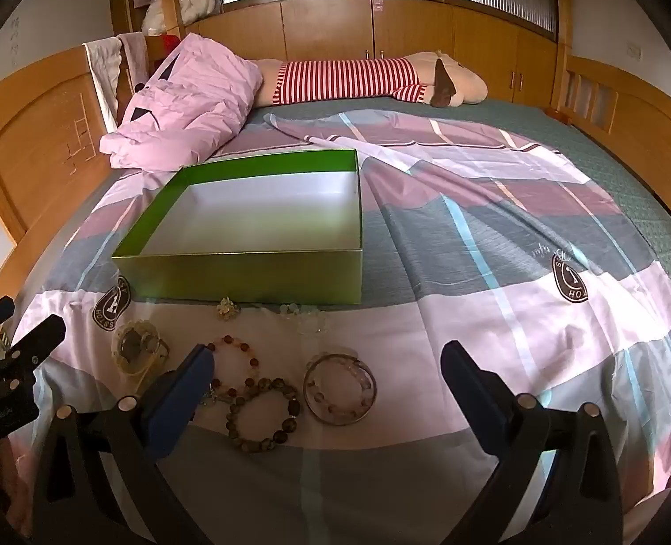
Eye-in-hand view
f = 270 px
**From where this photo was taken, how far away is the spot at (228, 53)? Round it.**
59cm

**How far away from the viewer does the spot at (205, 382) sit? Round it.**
9cm

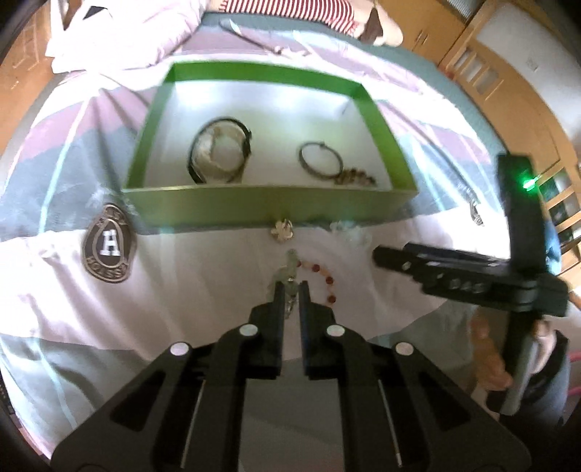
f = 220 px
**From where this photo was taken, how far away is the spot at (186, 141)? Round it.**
24cm

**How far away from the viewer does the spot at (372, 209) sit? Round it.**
23cm

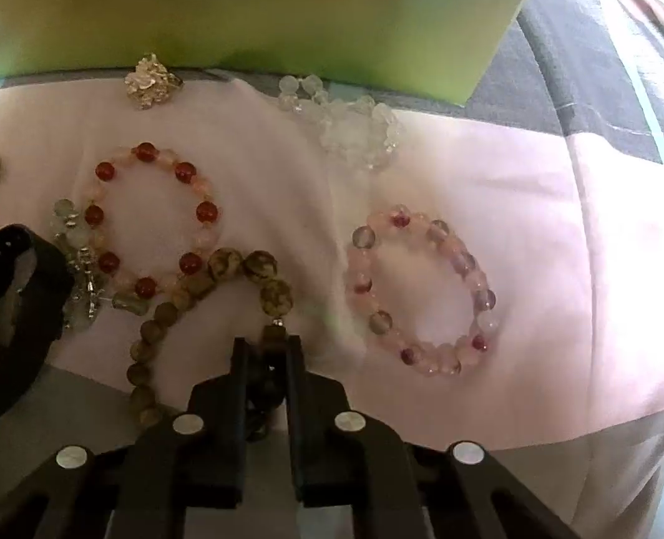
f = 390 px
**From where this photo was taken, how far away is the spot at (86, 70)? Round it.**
14cm

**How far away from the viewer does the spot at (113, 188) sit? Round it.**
13cm

